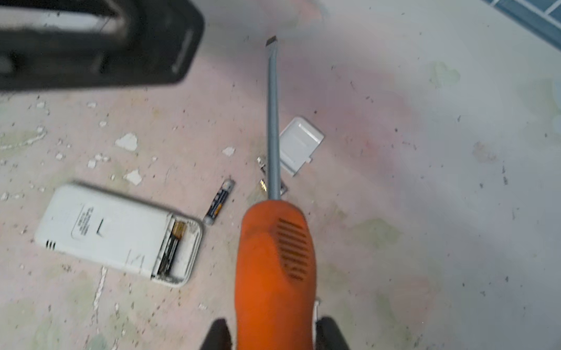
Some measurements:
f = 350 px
The estimated depth of the orange screwdriver handle at (274,268) from the camera is 8.7 cm.
In this photo, of the spot at (174,257) and the spot at (239,349), the one closer to the camera is the spot at (239,349).
The estimated depth of the white remote control at (105,230) from the camera is 30.7 cm.
The camera is separated from the spot at (161,180) by 34.5 cm.
The spot at (183,186) is at a depth of 34.8 cm.
Between the spot at (486,307) and the spot at (397,44), the one more in the foreground is the spot at (486,307).
The spot at (486,307) and the white remote control at (105,230) are 36.2 cm apart.
